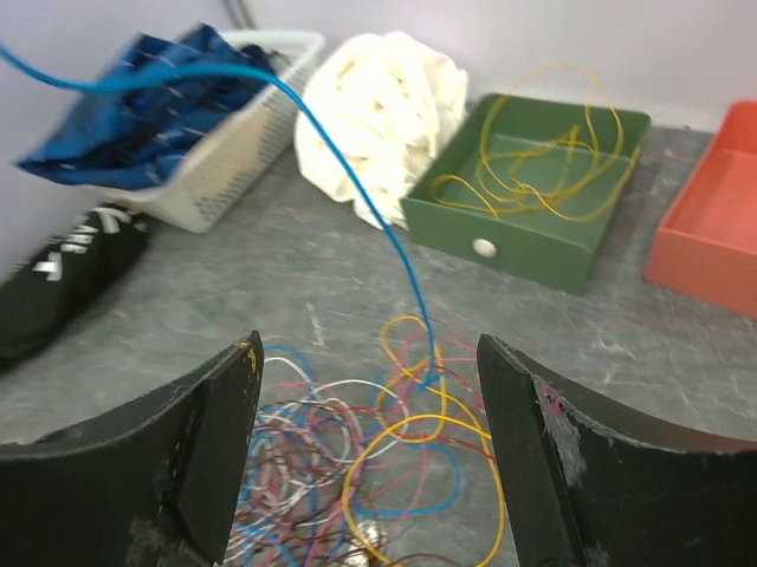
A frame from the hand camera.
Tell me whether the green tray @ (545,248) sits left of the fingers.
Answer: No.
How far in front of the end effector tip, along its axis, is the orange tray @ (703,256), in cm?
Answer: 16.6
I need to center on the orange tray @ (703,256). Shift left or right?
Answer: right
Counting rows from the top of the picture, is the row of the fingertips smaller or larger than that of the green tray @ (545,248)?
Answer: Larger.
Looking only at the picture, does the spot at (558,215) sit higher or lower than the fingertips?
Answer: Higher.
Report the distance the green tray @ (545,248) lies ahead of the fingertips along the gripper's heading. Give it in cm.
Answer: 19.8
